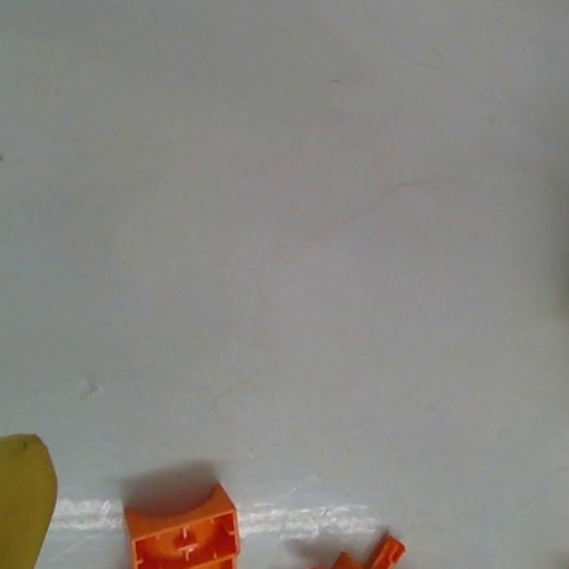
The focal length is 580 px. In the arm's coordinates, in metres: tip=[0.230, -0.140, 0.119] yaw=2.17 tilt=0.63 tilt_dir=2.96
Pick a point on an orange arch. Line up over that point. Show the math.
Orange arch: pixel (178, 542)
Where the gripper would land: (192, 354)
Offset right in the image ≈ -0.009 m
Offset up in the image ≈ -0.053 m
Image right, in the arm's axes = (cos(yaw), sin(yaw)) = (cos(2.17), sin(2.17)) = (-0.564, 0.826)
Image up, in the arm's axes = (-sin(yaw), cos(yaw)) = (-0.826, -0.564)
Move = offset right × image right + offset up × image up = -0.009 × (-0.564, 0.826) + (-0.053) × (-0.826, -0.564) = (0.049, 0.022) m
Target = tip + move = (0.230, -0.140) + (0.049, 0.022) = (0.279, -0.118) m
Length of the move = √(0.049² + 0.022²) = 0.054 m
Lined up already (within 0.02 m)? 0.054 ≥ 0.02, so no
